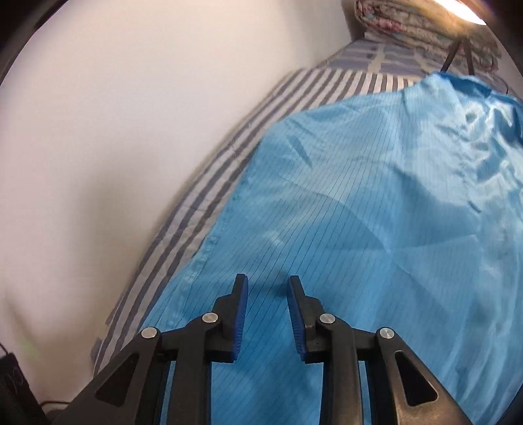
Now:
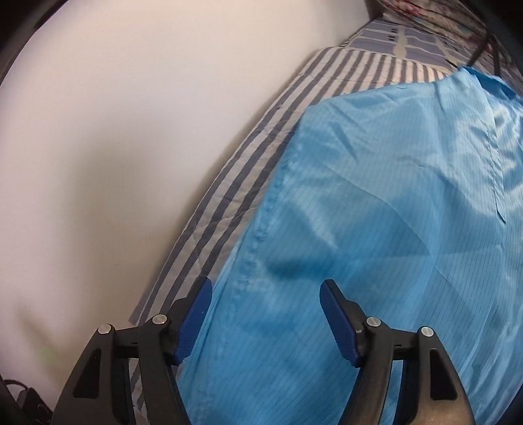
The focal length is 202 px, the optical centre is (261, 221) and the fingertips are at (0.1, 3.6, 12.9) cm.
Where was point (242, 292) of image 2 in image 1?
[191, 285]
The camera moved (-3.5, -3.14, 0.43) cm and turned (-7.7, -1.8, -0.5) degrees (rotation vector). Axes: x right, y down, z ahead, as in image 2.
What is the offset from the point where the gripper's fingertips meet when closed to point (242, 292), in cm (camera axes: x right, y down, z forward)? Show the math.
In image 1: (191, 285)
Lens distortion: small
With the camera's turn undone = (191, 285) rotated by (7.7, 1.8, 0.5) degrees = (200, 255)
Shift in x = 200 - 242 = -42 px
Pixels from centre = 200 - 261 = -61 px
Depth = (focal length * move right - pixels from centre * move ahead) / shift = (202 * (-3.5) - (-61) * 0.43) / (-42) = (-707 - (-26.23)) / (-42) = -680.77 / (-42) = 16.2 cm
Right of the camera ~ -1.6 cm
Down from the camera ~ 6.0 cm
Offset = (right, down, depth) - fingertips = (-1.6, 6.0, 16.2) - (0.1, 3.6, 12.9) = (-1.7, 2.4, 3.3) cm
Would the fingertips close on that exact spot? no
